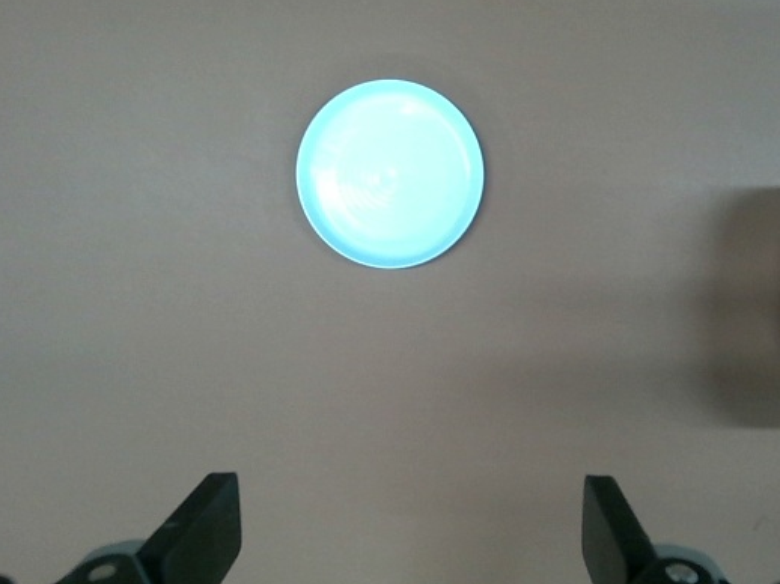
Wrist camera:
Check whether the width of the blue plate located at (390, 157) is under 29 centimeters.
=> Yep.
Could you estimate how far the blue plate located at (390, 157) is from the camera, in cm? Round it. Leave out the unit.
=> 59
